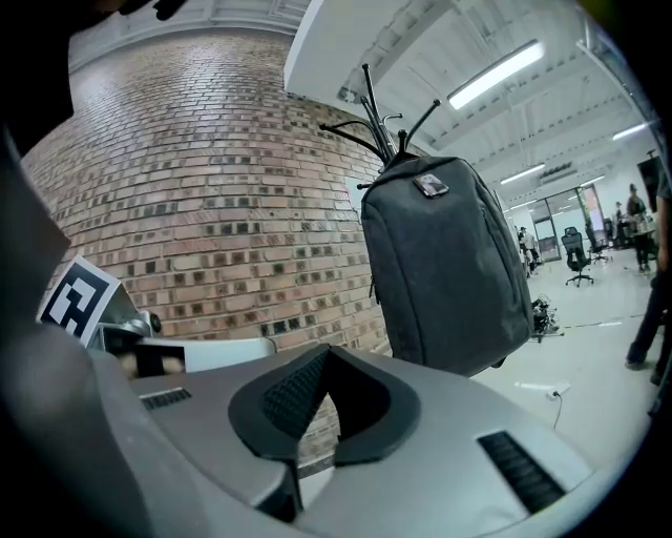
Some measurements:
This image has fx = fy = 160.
true distance point 228,271 to point 311,130:
95 cm
point 357,271 distance from lens:
80 cm
camera-to-point 311,130 distance:
80 cm
point 303,145 distance from viewpoint:
77 cm
